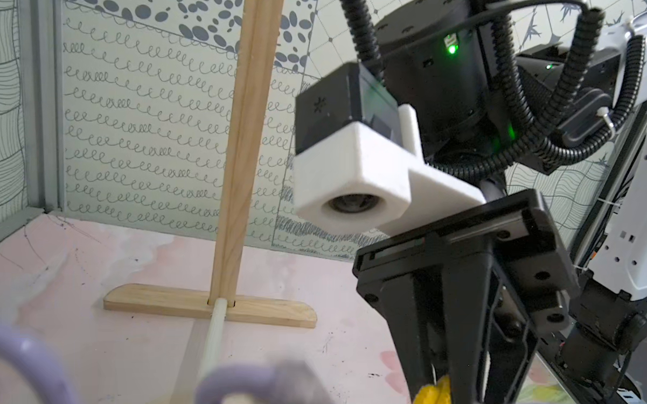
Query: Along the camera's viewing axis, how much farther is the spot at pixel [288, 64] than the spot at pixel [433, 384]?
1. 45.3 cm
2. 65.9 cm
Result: 1
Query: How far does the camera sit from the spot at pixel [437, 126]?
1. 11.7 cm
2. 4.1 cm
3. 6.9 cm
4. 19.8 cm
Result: 4
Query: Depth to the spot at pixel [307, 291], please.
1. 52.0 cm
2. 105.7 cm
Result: 1
